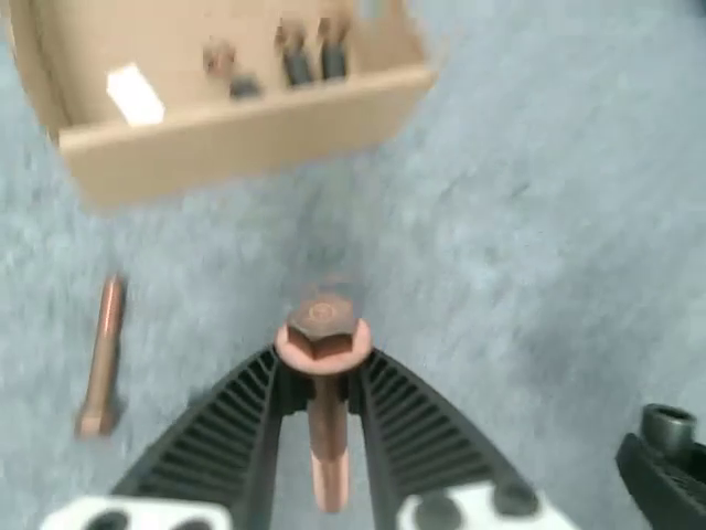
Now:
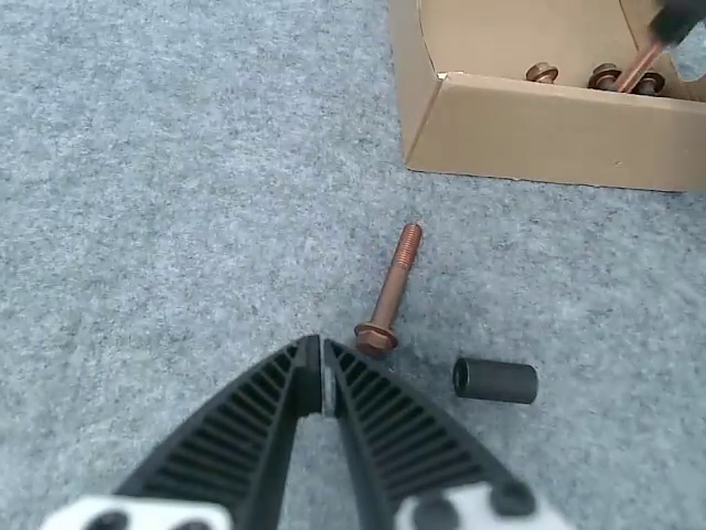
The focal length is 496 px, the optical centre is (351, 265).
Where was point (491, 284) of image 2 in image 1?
[212, 309]
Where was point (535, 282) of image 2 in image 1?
[255, 289]
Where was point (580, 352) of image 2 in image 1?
hidden
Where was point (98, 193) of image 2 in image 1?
out of view
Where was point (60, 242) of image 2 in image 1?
out of view
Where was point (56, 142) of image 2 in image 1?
out of view
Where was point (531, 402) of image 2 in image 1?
hidden
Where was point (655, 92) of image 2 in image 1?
[343, 40]
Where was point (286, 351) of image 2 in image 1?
on the gripper
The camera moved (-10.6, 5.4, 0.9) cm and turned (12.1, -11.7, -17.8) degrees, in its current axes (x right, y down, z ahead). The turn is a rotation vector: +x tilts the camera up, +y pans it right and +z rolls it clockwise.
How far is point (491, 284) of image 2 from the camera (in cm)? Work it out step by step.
Match in image 1: (212, 309)
Lens distortion: small
With the camera's turn undone = (212, 309) rotated by (-12.1, 11.7, 17.8) degrees = (290, 383)
Shift in x = 290 - 491 = -201 px
Pixels from centre = 290 - 351 = -61 px
Depth = (focal length * move right - pixels from centre * move ahead) / shift = (496 * (-10.6) - (-61) * 0.9) / (-201) = (-5257.6 - (-54.9)) / (-201) = -5202.7 / (-201) = 25.9 cm
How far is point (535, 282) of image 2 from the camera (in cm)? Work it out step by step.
Match in image 1: (255, 289)
Lens distortion: small
With the camera's turn undone = (255, 289) rotated by (-12.1, 11.7, 17.8) degrees = (336, 378)
Shift in x = 336 - 535 = -199 px
Pixels from centre = 336 - 351 = -15 px
Depth = (focal length * move right - pixels from centre * move ahead) / shift = (496 * (-10.6) - (-15) * 0.9) / (-199) = (-5257.6 - (-13.5)) / (-199) = -5244.1 / (-199) = 26.4 cm
